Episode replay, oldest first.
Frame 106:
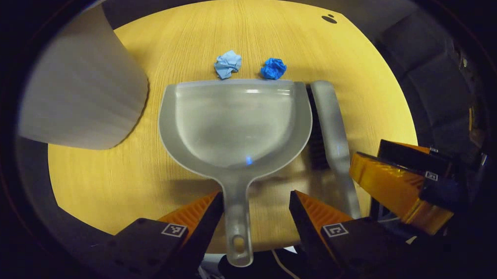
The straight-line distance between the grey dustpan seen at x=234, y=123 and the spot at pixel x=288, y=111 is 7.2 cm.
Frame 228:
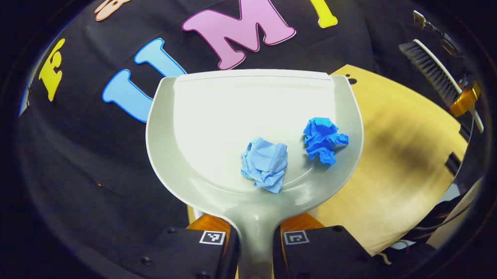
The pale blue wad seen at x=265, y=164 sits 12.4 cm from the camera.
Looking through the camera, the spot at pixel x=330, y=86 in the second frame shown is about 13.6 cm away.
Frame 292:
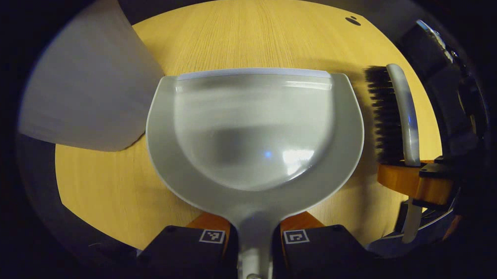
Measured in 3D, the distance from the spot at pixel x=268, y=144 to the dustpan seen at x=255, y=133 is 1.6 cm.
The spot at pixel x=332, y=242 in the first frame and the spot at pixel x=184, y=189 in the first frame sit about 18.4 cm from each other.
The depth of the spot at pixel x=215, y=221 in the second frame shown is 9.5 cm.
